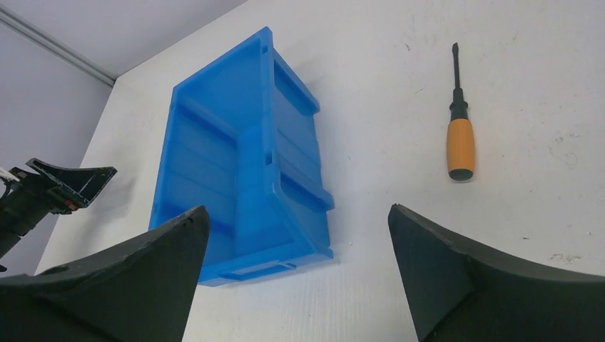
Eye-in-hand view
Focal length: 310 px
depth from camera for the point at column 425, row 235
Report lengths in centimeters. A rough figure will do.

11 centimeters

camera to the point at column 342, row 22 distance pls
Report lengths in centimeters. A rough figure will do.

44 centimeters

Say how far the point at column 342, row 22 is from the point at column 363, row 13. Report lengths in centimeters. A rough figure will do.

3 centimeters

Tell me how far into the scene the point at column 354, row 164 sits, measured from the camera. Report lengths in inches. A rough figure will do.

13 inches

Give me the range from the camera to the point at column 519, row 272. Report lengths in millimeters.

68 millimeters

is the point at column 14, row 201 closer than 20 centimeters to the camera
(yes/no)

No

